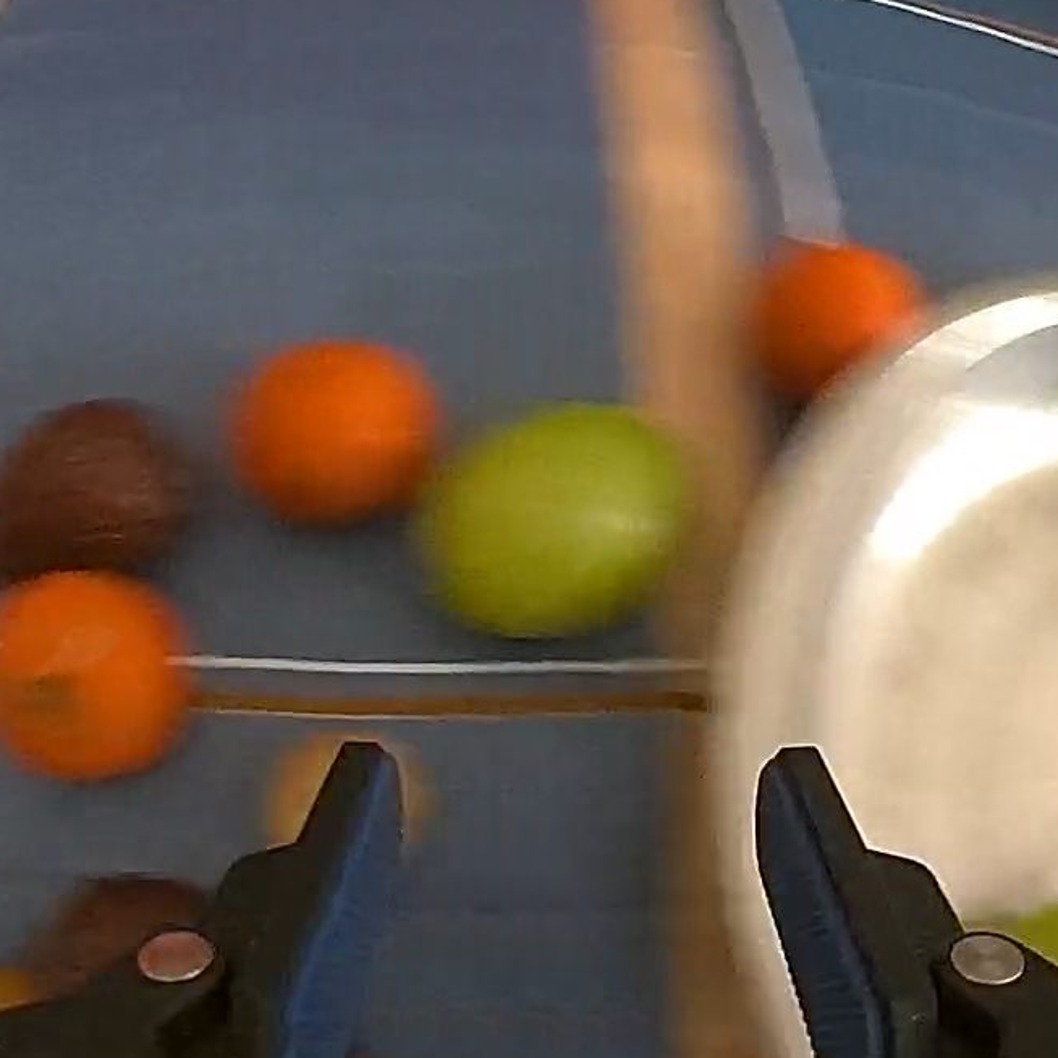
### What depth would a depth sensor at the camera report for the steel bowl seen at (x=1023, y=576)?
approximately 20.2 centimeters

### What depth would a depth sensor at the camera report for the green apple seen at (x=547, y=531)?
approximately 16.1 centimeters

### What's the spatial distance between the steel bowl seen at (x=1023, y=576) and the green apple seen at (x=547, y=531)?
approximately 11.2 centimeters

### Quick check: the green apple seen at (x=547, y=531) wider than 10 centimeters?
no

